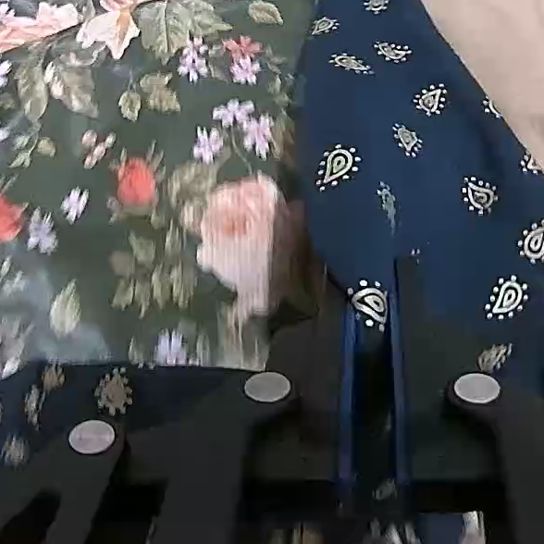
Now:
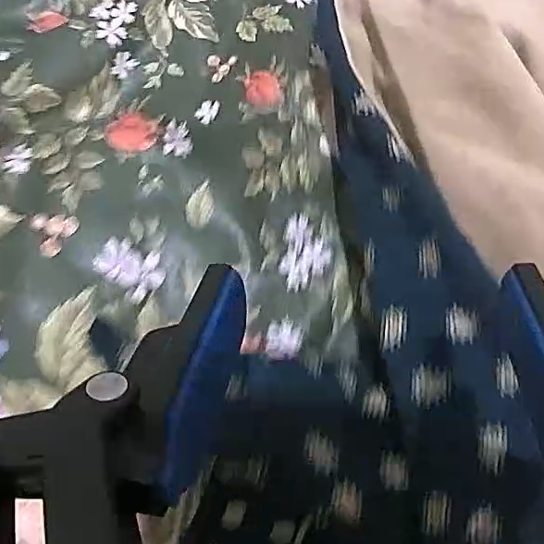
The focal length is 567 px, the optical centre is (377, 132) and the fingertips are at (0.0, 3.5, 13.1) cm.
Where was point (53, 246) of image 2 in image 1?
out of view
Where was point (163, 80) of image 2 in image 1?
[32, 158]
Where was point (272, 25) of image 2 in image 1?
[158, 100]
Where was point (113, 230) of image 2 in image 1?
out of view
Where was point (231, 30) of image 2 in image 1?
[112, 102]
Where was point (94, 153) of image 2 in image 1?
out of view
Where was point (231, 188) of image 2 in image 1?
[99, 295]
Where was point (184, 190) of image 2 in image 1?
[48, 292]
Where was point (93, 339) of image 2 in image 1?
out of view
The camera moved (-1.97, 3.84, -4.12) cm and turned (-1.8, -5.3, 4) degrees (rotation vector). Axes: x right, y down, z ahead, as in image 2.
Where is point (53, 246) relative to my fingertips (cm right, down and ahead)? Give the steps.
Match in image 1: out of view, so can't triangulate
Depth ≈ 20.4 cm
Right of the camera ≈ -13.4 cm
Down from the camera ≈ 4.7 cm
From the fingertips = (right, down, depth) − fingertips = (-13.4, 4.7, 20.4) − (0.0, 3.5, 13.1) = (-13.4, 1.2, 7.3) cm
Is that point where the fingertips would close? no
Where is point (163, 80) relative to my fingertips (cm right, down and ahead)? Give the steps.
Match in image 1: (32, 158)
Lens distortion: too large to triangulate
Depth ≈ 25.6 cm
Right of the camera ≈ -10.2 cm
Down from the camera ≈ -2.5 cm
From the fingertips = (right, down, depth) − fingertips = (-10.2, -2.5, 25.6) − (0.0, 3.5, 13.1) = (-10.2, -6.0, 12.5) cm
Is that point where the fingertips would close? no
